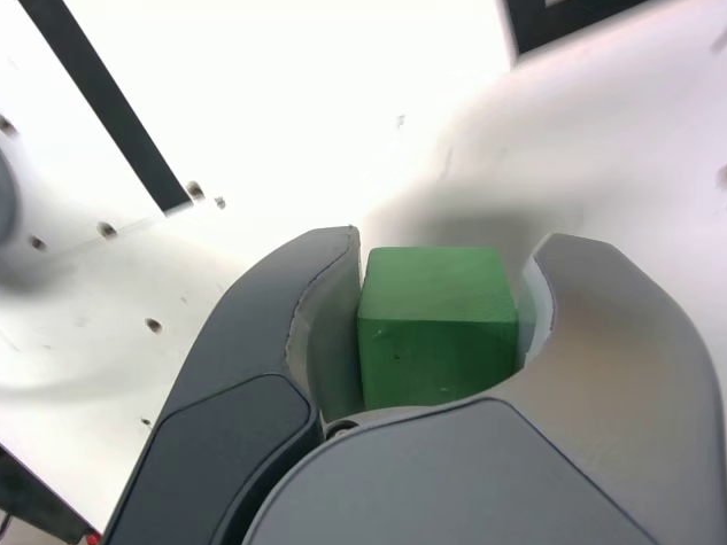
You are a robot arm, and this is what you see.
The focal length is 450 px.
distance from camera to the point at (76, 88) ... 21 cm
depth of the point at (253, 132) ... 21 cm
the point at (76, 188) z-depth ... 24 cm
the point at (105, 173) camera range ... 23 cm
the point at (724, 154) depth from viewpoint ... 19 cm
